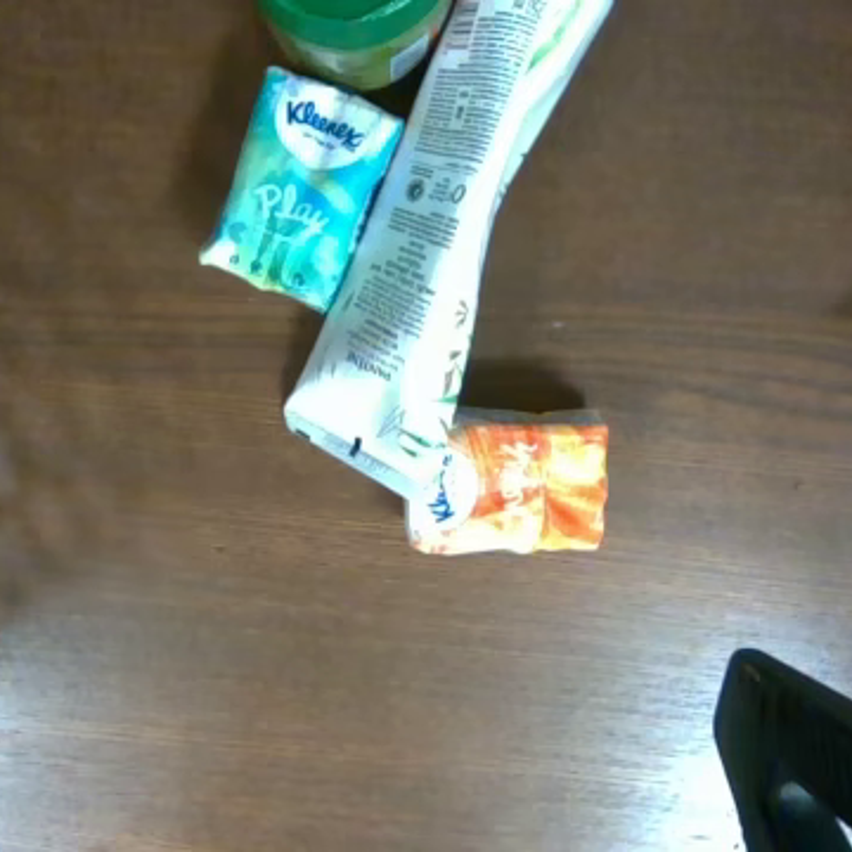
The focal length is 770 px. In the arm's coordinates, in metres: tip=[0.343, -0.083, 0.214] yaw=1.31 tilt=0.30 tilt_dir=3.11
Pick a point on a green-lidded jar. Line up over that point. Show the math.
Green-lidded jar: at (360, 39)
Where the gripper would land: (379, 438)
Error right in the image ≈ -0.007 m
Error up in the image ≈ 0.126 m
Image right, in the arm's axes = (cos(yaw), sin(yaw)) = (cos(1.31), sin(1.31)) = (0.258, 0.966)
Image up, in the arm's axes = (-sin(yaw), cos(yaw)) = (-0.966, 0.258)
Move = error right * image right + error up * image up = -0.007 * (0.258, 0.966) + 0.126 * (-0.966, 0.258) = (-0.124, 0.026) m
Target = tip + move = (0.343, -0.083) + (-0.124, 0.026) = (0.219, -0.057) m
Distance to move = sqrt((-0.124)^2 + 0.026^2) = 0.127 m
Lined up before moving (within 0.02 m)? 0.127 >= 0.02, so no
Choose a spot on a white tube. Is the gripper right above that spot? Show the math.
White tube: at (372, 401)
Where the gripper would land: (379, 438)
Error right in the image ≈ -0.003 m
Error up in the image ≈ 0.014 m
Image right, in the arm's axes = (cos(yaw), sin(yaw)) = (cos(1.31), sin(1.31)) = (0.258, 0.966)
Image up, in the arm's axes = (-sin(yaw), cos(yaw)) = (-0.966, 0.258)
Move = error right * image right + error up * image up = -0.003 * (0.258, 0.966) + 0.014 * (-0.966, 0.258) = (-0.014, 0.001) m
Target = tip + move = (0.343, -0.083) + (-0.014, 0.001) = (0.329, -0.082) m
Distance to move = sqrt((-0.014)^2 + 0.001^2) = 0.014 m
Lined up (within 0.02 m)? 0.014 < 0.02, so yes
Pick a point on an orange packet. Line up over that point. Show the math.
Orange packet: at (514, 500)
Where the gripper would land: (379, 438)
Error right in the image ≈ 0.052 m
Error up in the image ≈ -0.024 m
Image right, in the arm's axes = (cos(yaw), sin(yaw)) = (cos(1.31), sin(1.31)) = (0.258, 0.966)
Image up, in the arm's axes = (-sin(yaw), cos(yaw)) = (-0.966, 0.258)
Move = error right * image right + error up * image up = 0.052 * (0.258, 0.966) + (-0.024) * (-0.966, 0.258) = (0.037, 0.044) m
Target = tip + move = (0.343, -0.083) + (0.037, 0.044) = (0.380, -0.039) m
Distance to move = sqrt(0.037^2 + 0.044^2) = 0.057 m
Lined up before moving (within 0.02 m)? 0.057 >= 0.02, so no
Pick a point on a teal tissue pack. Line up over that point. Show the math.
Teal tissue pack: at (320, 145)
Where the gripper would land: (379, 438)
Error right in the image ≈ -0.022 m
Error up in the image ≈ 0.103 m
Image right, in the arm's axes = (cos(yaw), sin(yaw)) = (cos(1.31), sin(1.31)) = (0.258, 0.966)
Image up, in the arm's axes = (-sin(yaw), cos(yaw)) = (-0.966, 0.258)
Move = error right * image right + error up * image up = -0.022 * (0.258, 0.966) + 0.103 * (-0.966, 0.258) = (-0.105, 0.005) m
Target = tip + move = (0.343, -0.083) + (-0.105, 0.005) = (0.238, -0.078) m
Distance to move = sqrt((-0.105)^2 + 0.005^2) = 0.105 m
Lined up before moving (within 0.02 m)? 0.105 >= 0.02, so no
